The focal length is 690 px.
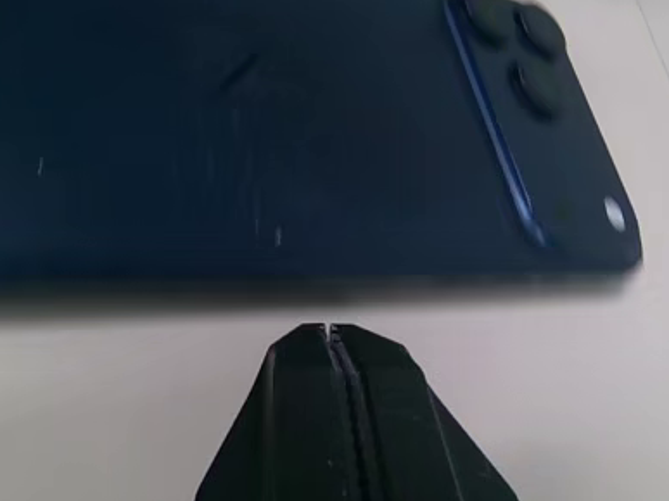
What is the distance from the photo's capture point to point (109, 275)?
3.64 inches

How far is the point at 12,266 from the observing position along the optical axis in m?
0.088

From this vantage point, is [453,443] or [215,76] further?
[215,76]

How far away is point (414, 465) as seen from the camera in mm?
64

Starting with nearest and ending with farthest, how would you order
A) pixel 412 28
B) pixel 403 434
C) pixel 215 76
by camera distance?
1. pixel 403 434
2. pixel 215 76
3. pixel 412 28

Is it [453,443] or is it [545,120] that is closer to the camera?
[453,443]

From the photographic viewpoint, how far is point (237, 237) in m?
0.107

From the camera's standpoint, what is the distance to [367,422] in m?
0.068

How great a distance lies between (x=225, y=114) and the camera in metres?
0.118

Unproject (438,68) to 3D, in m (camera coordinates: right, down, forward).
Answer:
(0.023, -0.040, 0.159)

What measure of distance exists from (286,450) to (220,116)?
0.069 meters

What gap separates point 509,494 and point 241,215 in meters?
0.061

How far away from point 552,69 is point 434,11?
4.3 cm

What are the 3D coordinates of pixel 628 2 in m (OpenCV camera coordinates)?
(0.102, -0.086, 0.256)

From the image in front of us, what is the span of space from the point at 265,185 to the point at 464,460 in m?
0.063

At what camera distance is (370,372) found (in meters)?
0.074

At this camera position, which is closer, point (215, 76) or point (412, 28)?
point (215, 76)

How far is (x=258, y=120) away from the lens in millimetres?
121

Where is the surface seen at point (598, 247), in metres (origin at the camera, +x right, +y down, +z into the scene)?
(0.064, 0.000, 0.172)

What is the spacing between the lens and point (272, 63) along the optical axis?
13.0 cm

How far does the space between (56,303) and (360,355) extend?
44mm

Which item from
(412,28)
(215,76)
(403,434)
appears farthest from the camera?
(412,28)
